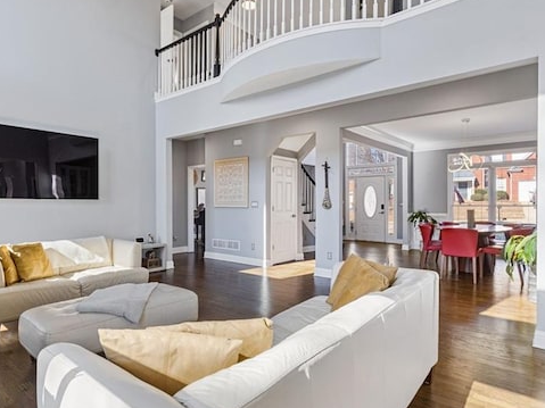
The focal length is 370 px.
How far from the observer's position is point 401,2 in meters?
3.94

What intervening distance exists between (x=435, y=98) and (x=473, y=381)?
128 inches

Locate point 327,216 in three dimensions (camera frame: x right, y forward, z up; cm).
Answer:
(83, 576, -20)

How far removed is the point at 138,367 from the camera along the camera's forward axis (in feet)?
3.55

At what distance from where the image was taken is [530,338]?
3.26m

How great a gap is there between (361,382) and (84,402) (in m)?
0.94

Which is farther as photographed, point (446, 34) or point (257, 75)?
point (257, 75)

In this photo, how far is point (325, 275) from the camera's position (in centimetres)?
566

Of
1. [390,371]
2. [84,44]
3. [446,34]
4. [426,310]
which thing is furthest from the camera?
[84,44]

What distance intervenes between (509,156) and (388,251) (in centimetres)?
345

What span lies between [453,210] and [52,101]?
28.4 ft

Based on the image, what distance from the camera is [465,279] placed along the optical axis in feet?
18.6

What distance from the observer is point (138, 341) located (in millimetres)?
1116

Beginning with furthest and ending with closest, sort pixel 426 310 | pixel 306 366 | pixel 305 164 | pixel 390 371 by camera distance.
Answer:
pixel 305 164 > pixel 426 310 > pixel 390 371 > pixel 306 366

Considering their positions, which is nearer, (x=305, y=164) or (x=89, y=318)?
(x=89, y=318)

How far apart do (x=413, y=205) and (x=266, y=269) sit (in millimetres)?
5090

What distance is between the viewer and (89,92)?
560cm

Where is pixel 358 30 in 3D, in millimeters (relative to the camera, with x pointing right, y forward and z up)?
(875, 3857, 1780)

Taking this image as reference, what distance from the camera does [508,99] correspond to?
4104 millimetres

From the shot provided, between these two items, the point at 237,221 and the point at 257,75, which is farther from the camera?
the point at 237,221

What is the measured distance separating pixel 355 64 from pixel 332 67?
0.24 metres

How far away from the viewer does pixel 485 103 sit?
165 inches

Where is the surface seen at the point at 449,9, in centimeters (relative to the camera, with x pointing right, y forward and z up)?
(159, 345, 175)
